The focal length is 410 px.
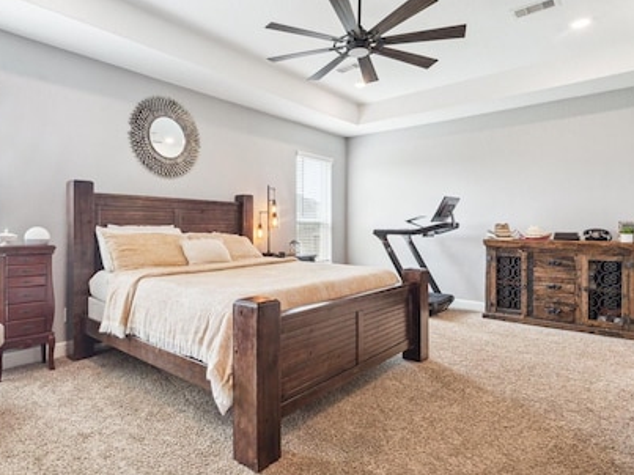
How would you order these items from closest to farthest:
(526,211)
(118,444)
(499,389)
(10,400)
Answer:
1. (118,444)
2. (10,400)
3. (499,389)
4. (526,211)

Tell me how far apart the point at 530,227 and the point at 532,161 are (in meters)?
0.85

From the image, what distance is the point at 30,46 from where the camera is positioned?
10.5ft

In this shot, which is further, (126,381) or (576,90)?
(576,90)

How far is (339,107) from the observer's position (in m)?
5.83

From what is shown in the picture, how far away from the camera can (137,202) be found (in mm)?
3937

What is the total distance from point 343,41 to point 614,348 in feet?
12.2

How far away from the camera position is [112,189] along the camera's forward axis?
12.5 feet

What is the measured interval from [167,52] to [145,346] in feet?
8.37

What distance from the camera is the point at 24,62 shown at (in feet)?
10.4

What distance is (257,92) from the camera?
4.60m

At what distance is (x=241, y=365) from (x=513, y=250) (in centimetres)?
415

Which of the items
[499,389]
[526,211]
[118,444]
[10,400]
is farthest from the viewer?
[526,211]

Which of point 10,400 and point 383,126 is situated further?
point 383,126

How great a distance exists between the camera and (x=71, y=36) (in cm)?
317

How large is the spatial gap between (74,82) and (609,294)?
18.9ft

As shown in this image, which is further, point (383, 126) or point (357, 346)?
point (383, 126)

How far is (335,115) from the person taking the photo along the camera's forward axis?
5.77 metres

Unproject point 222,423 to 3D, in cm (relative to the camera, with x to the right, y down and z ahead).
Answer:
(-56, 107, 238)

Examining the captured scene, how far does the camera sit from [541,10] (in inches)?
141

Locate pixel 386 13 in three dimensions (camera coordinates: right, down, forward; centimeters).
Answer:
(57, -193, 353)

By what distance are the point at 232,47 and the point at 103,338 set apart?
3058mm

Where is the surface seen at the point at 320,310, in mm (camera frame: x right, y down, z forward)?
(1, 426, 2472)
